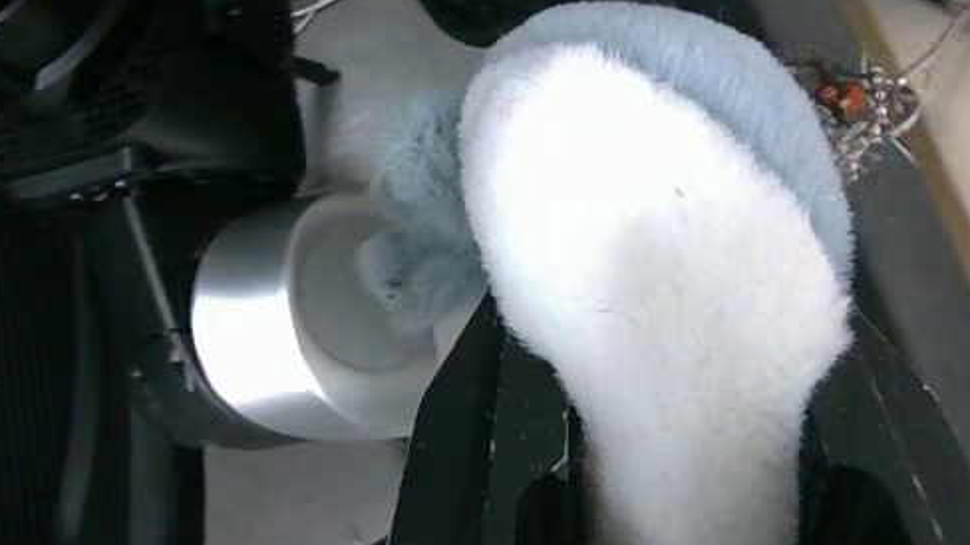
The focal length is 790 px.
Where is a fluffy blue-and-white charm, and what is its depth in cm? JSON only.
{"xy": [641, 289], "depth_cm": 6.4}
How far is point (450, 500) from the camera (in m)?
0.061
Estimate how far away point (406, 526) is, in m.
0.061
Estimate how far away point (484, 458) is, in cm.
6.3
